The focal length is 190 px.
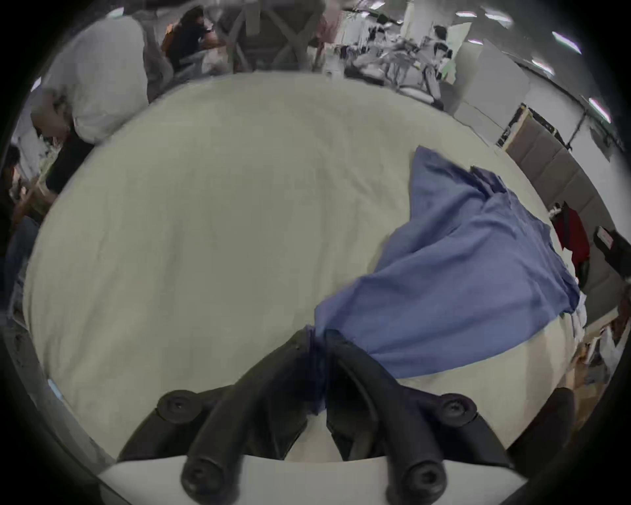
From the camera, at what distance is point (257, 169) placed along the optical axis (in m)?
0.225

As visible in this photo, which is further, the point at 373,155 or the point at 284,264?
the point at 373,155

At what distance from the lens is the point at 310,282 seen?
163 mm

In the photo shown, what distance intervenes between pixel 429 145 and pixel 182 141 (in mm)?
538

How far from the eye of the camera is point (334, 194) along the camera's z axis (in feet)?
0.707

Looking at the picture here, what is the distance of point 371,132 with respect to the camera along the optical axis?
32.0 cm

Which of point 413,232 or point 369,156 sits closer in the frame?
point 413,232

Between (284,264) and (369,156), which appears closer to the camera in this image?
(284,264)

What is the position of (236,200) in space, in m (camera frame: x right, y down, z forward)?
(-0.090, -0.060, 0.196)

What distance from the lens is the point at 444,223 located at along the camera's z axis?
184 millimetres

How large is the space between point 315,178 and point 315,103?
1.042ft

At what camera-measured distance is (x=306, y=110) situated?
0.341 m

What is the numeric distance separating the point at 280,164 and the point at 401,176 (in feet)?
0.592

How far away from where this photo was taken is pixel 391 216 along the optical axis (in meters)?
0.211

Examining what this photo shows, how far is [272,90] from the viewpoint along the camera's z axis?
422 millimetres

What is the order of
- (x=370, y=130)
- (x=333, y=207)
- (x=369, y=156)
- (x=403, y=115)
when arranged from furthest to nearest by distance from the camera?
(x=403, y=115) > (x=370, y=130) > (x=369, y=156) > (x=333, y=207)

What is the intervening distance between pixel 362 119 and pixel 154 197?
16.93 inches

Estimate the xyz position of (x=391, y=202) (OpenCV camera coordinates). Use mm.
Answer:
(98, -66, 222)

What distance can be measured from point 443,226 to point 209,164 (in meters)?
0.321

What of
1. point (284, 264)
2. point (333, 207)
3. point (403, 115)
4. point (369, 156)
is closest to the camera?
point (284, 264)

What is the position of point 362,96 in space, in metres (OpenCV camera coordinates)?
(0.157, -0.532, 0.476)

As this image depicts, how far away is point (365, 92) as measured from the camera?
0.519 metres

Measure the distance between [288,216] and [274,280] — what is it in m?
0.071
